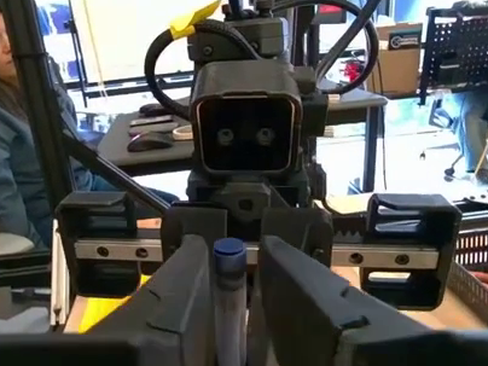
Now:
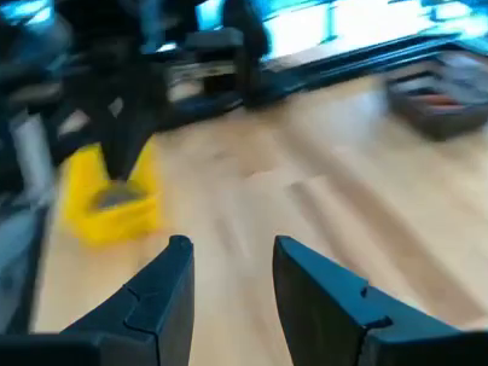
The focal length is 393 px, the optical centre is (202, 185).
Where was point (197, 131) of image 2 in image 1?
hidden
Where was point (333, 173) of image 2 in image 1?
hidden
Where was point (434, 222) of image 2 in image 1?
out of view
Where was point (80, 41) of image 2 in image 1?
moved
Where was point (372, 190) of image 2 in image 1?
out of view
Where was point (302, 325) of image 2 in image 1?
on the gripper
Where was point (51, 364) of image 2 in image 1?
on the gripper
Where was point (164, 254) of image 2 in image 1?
on the gripper
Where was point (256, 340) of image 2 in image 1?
out of view
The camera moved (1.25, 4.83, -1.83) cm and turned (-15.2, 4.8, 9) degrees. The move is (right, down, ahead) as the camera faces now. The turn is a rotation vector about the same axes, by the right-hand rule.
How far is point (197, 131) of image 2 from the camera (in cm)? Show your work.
Same point in image 1: hidden, so can't triangulate
Estimated depth ≈ 65.2 cm
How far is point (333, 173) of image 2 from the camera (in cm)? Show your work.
Same point in image 1: hidden, so can't triangulate
Estimated depth ≈ 49.8 cm
